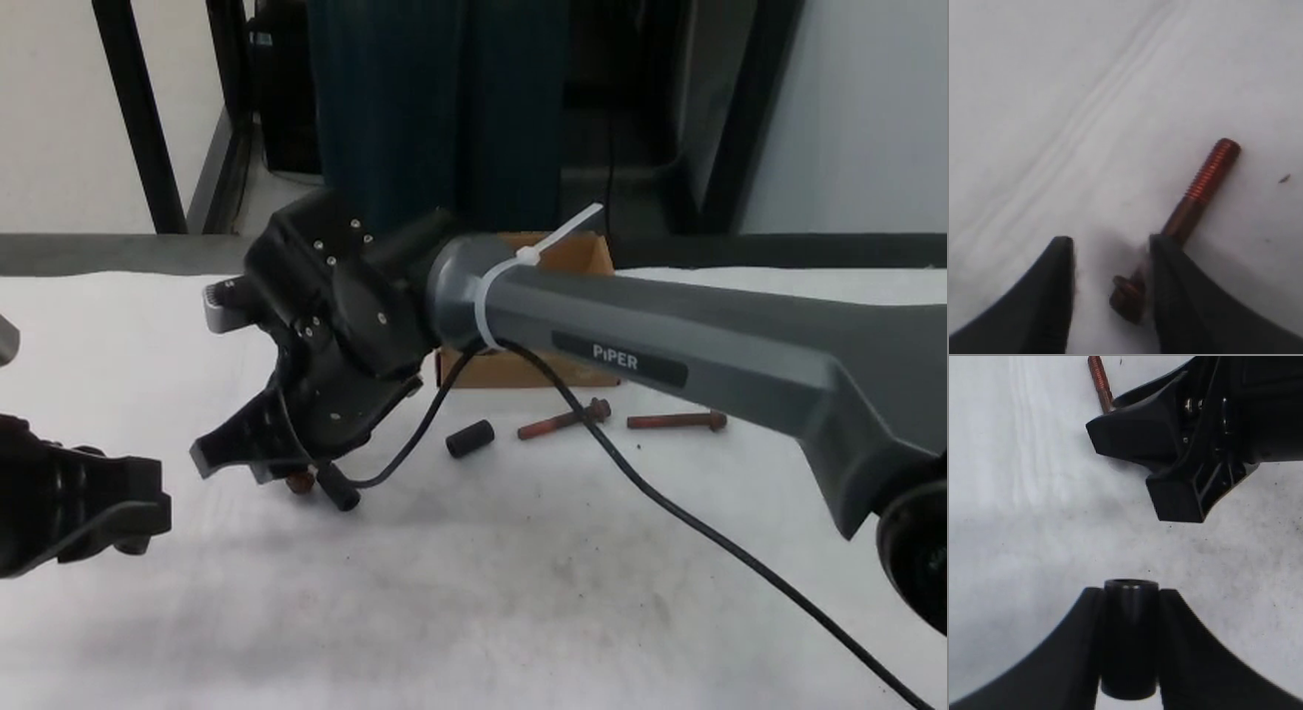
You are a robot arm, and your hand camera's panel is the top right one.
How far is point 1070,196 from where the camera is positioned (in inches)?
6.03

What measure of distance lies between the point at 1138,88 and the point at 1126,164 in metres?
0.033

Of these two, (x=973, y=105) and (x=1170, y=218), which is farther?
(x=973, y=105)

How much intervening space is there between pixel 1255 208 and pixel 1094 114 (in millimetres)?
75

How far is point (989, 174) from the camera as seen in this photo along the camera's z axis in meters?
0.160

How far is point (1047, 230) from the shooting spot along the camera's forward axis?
0.153m

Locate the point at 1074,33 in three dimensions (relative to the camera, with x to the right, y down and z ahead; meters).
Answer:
(-0.023, -0.065, 0.161)

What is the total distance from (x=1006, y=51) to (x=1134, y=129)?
0.072 metres

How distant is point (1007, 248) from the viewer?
0.509 ft

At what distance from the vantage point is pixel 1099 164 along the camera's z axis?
0.501 feet

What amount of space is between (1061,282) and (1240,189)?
0.081 metres

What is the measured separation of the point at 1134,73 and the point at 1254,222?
0.254ft

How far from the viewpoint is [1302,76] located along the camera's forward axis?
14.4 cm

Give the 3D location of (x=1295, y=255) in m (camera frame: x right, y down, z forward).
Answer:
(0.062, 0.029, 0.138)

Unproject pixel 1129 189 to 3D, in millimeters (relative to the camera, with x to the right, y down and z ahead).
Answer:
(1, 5, 150)

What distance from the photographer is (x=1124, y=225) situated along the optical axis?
149 millimetres

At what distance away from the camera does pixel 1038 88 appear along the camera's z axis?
0.528 ft

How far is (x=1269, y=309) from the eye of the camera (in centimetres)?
13.8
